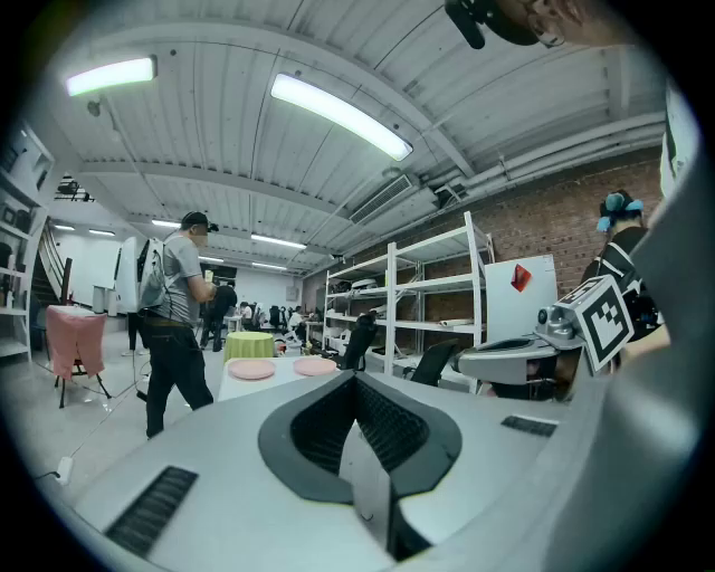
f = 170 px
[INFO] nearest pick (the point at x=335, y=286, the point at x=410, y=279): the point at x=410, y=279
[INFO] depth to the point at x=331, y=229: 12.1 ft
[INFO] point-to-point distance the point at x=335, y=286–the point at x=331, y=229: 4.3 ft
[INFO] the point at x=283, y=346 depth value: 9.1 ft
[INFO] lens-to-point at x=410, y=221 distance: 8.4 ft
